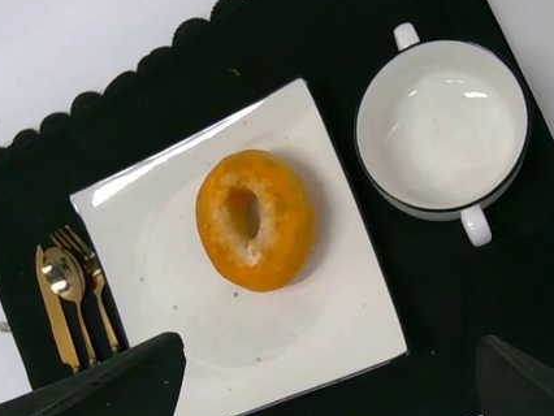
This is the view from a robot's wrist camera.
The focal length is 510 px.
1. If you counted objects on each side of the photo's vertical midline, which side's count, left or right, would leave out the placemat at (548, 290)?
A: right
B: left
B
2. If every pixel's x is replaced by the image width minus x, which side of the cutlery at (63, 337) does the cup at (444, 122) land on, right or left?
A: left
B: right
A
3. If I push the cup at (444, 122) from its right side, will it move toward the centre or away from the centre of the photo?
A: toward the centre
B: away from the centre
A
